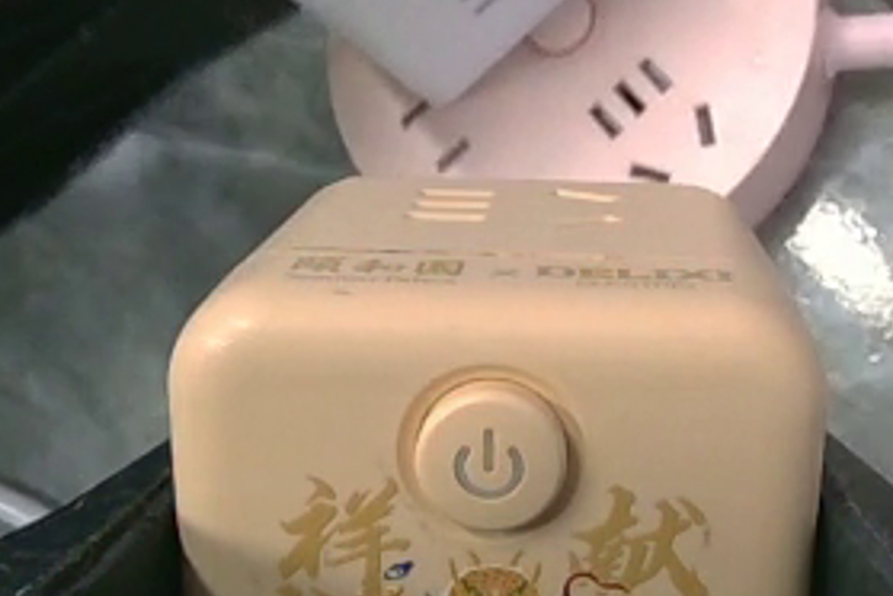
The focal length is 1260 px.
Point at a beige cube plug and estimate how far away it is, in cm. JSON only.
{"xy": [497, 430], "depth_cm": 10.2}
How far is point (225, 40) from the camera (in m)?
0.238
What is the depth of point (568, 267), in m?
0.113
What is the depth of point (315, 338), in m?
0.103
